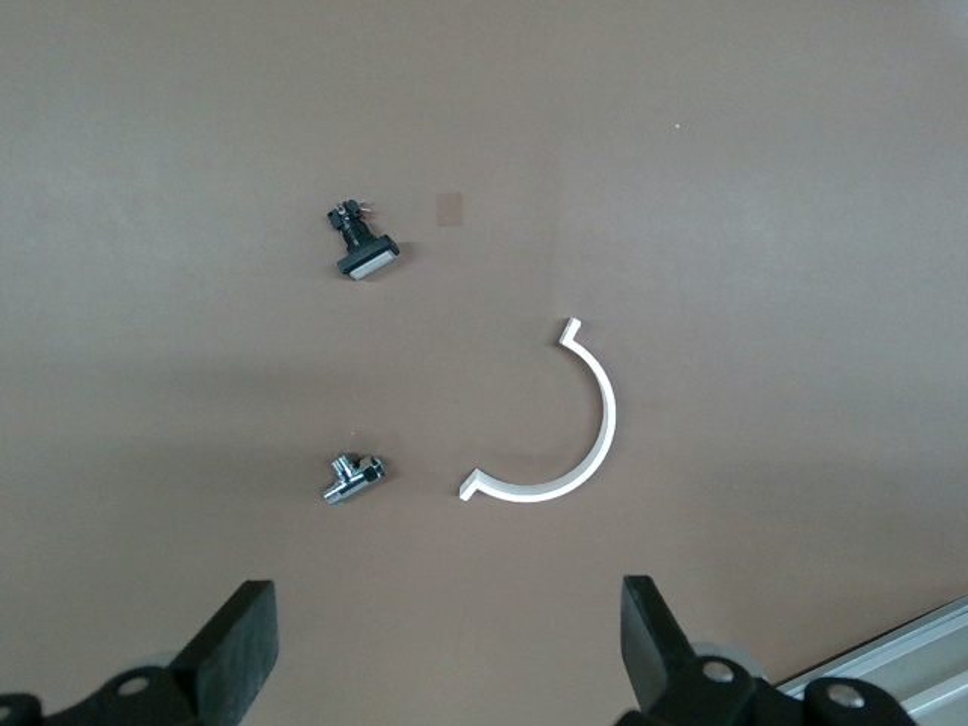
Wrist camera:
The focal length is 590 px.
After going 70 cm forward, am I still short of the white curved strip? no
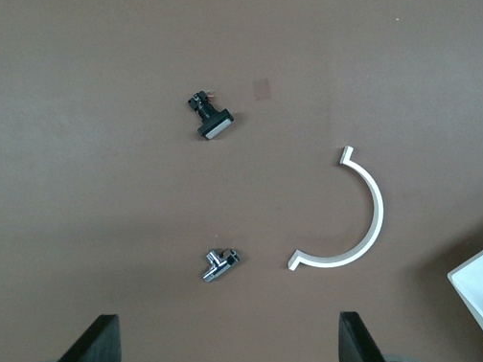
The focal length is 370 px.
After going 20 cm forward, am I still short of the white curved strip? yes
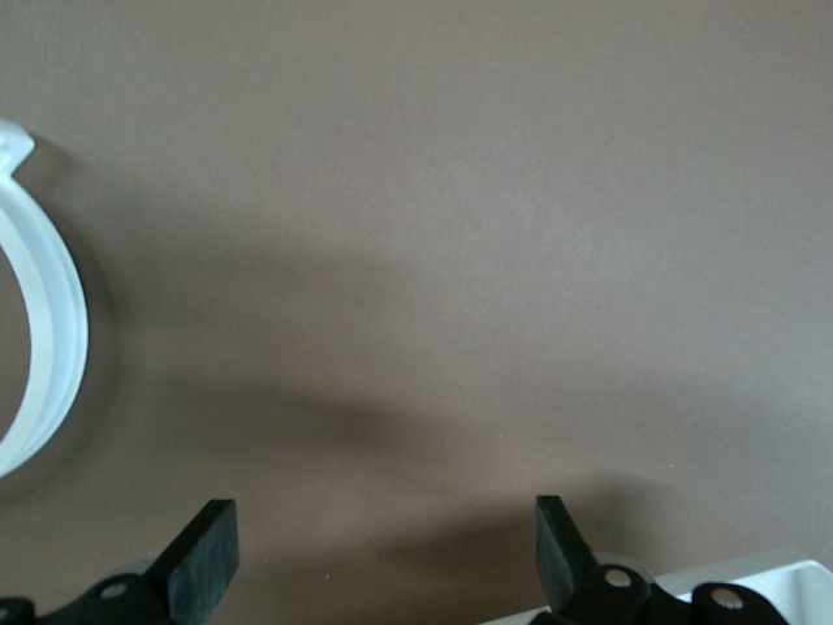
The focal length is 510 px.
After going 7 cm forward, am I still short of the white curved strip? no
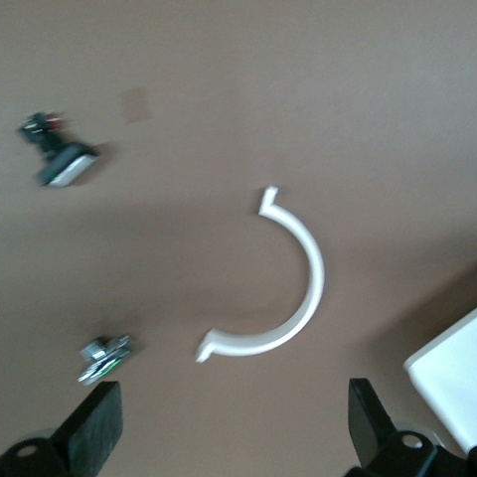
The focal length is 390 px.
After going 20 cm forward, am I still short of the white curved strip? yes
